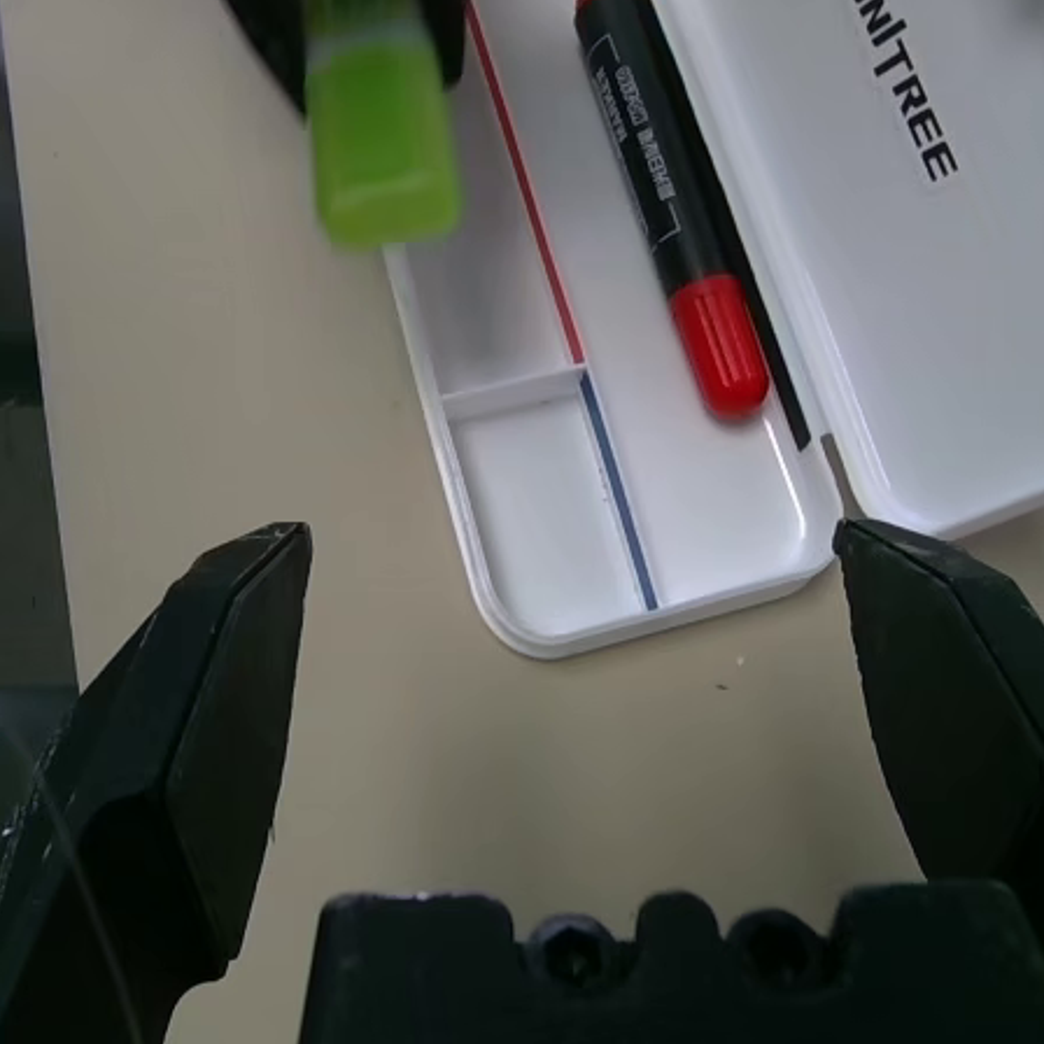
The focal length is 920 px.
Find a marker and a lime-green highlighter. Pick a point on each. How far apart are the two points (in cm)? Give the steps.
Marker: pixel (707, 299), depth ≈ 21.6 cm
Lime-green highlighter: pixel (374, 94), depth ≈ 16.1 cm
Difference across the image ≈ 7.5 cm
Depth difference = 21.6 - 16.1 = 5.5 cm
Total distance = sqrt(difference across the image^2 + depth difference^2) = sqrt(7.5^2 + 5.5^2) = 9.3 cm
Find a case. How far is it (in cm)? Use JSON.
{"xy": [1017, 327], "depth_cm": 17.3}
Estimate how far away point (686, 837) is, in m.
0.20
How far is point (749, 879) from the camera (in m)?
0.20
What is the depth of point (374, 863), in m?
0.20
